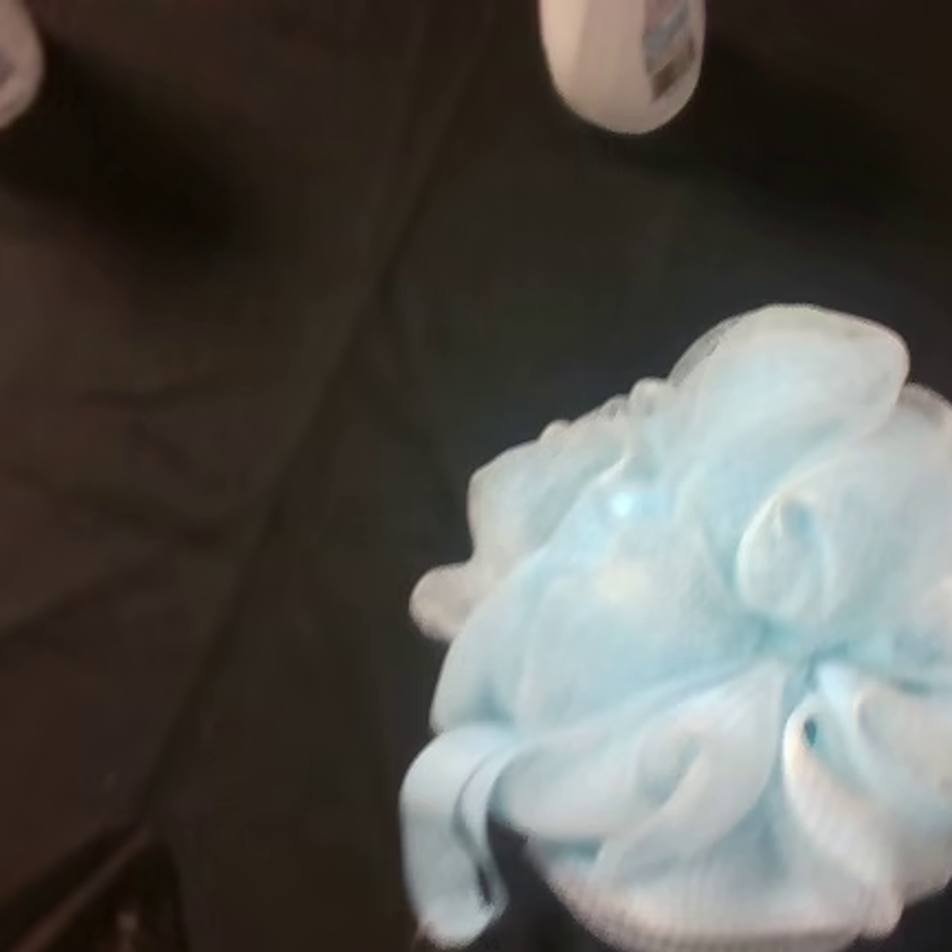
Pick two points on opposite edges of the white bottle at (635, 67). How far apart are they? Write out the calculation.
Physical span ≈ 4.4 cm
Edges: (550, 67), (700, 67)
Span in the image = 700 - 550 = 150 px
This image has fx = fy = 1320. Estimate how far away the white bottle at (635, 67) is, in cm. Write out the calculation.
Distance = focal length · physical span / span in the image = 1320 · 4.4 / 150 = 38.7 cm
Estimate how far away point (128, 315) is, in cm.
39.7
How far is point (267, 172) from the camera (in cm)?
40.4
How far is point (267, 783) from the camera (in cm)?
36.4
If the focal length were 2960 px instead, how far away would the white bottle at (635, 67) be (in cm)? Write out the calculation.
Distance = focal length · physical span / span in the image = 2960 · 4.4 / 150 = 86.8 cm
